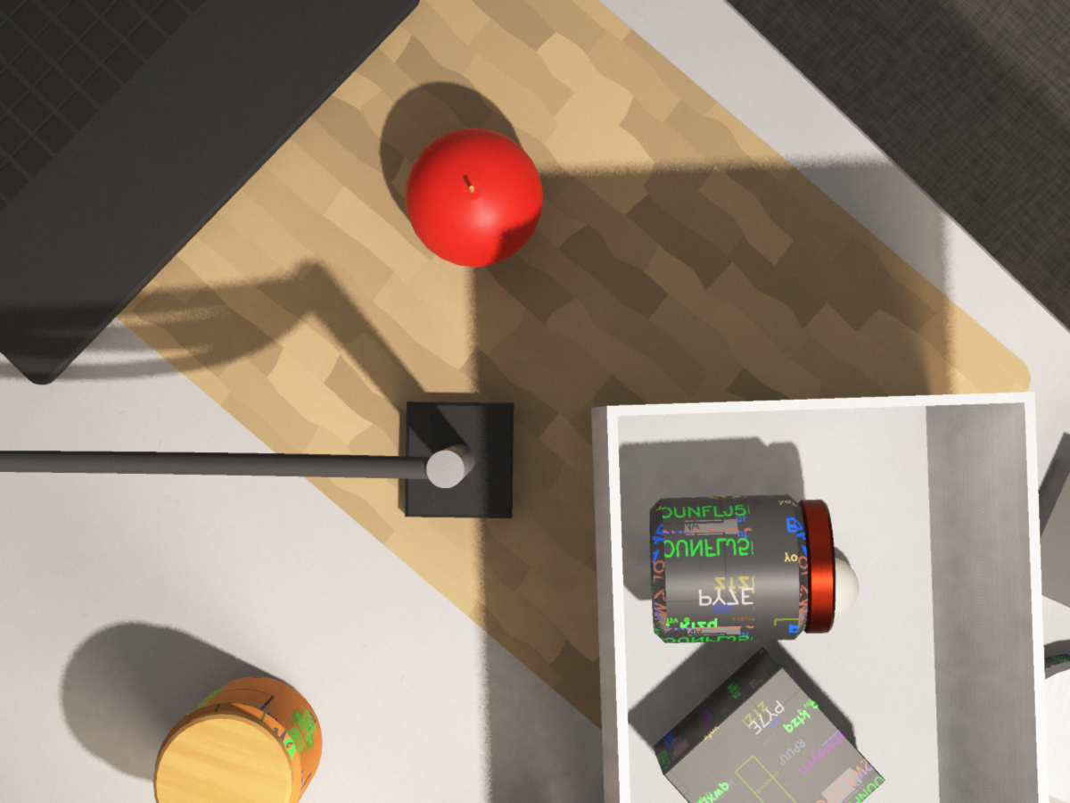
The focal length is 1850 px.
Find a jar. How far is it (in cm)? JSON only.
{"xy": [741, 568], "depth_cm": 97.9}
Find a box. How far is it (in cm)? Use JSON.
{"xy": [763, 745], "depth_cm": 99.8}
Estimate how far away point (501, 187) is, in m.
1.017
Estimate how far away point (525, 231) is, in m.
1.035
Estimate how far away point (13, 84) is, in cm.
107.3
